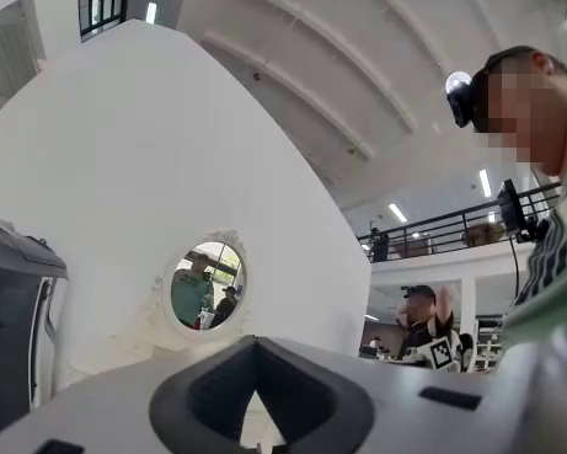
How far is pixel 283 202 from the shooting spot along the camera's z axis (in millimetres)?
1570

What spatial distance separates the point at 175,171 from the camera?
3.540 feet

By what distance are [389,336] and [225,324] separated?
8.154m

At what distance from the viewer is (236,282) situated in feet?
3.829

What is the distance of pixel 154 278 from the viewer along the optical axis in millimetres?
848

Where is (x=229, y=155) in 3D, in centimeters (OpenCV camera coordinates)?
(-40.9, -56.7, 137.3)

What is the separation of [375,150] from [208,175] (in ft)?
20.731

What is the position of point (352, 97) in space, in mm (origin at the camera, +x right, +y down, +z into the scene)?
(2026, -3652, 4722)

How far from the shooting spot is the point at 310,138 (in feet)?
19.347

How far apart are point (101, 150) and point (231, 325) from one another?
142.5 centimetres

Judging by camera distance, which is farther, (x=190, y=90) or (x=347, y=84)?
(x=347, y=84)

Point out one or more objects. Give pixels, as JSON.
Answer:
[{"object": "mirror", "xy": [204, 287]}]

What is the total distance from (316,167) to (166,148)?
6.182m

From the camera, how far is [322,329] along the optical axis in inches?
58.86

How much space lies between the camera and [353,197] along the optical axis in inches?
250.71

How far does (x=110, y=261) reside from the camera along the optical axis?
0.725 metres

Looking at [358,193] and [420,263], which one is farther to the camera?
[358,193]

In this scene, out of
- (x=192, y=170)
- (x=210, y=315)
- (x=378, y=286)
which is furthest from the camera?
(x=378, y=286)
